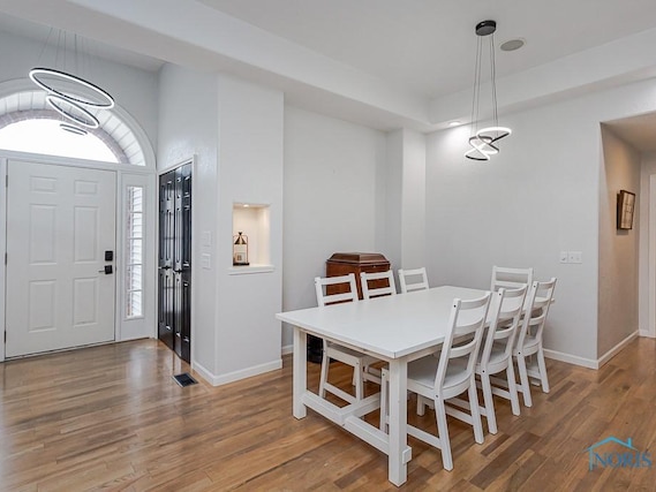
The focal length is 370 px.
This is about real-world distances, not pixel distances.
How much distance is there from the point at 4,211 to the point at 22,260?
532mm

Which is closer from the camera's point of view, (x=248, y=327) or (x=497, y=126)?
(x=248, y=327)

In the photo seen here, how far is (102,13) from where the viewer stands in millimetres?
2477

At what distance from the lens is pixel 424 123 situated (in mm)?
4677

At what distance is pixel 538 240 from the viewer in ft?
13.1

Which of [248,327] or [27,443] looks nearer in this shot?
[27,443]

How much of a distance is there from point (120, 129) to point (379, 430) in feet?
15.0

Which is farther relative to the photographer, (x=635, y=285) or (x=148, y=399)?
(x=635, y=285)

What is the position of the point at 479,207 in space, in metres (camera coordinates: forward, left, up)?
(4.51, -1.86, 0.47)

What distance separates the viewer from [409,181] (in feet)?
16.0

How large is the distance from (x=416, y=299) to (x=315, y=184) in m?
1.90

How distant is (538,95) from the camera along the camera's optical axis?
12.2 ft

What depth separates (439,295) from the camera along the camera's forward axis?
3412 mm

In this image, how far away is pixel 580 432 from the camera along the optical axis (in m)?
2.45

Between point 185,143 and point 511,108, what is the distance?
141 inches

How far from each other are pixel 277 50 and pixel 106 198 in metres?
2.76

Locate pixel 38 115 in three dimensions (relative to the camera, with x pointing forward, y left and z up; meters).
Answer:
(4.33, 3.24, 1.46)

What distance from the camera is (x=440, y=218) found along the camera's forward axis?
4.90m

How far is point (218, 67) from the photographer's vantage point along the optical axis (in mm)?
3214

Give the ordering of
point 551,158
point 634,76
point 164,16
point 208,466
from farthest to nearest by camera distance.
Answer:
1. point 551,158
2. point 634,76
3. point 164,16
4. point 208,466

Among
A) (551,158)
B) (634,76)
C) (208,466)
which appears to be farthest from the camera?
(551,158)

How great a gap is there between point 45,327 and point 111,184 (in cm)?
173

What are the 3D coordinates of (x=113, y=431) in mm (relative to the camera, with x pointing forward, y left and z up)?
(2569, 1436, -1248)
